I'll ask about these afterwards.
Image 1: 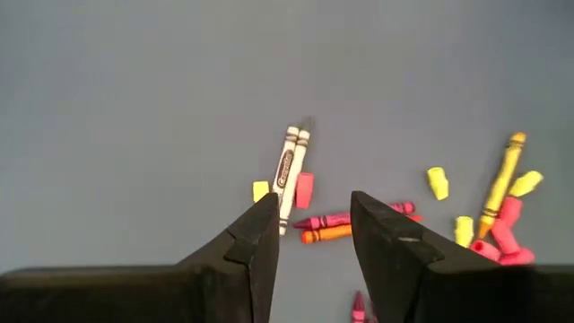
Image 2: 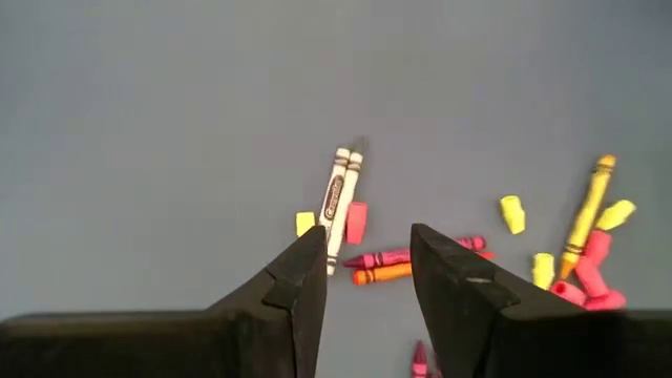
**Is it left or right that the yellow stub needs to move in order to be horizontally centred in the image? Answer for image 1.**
Left

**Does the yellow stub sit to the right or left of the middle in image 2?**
Right

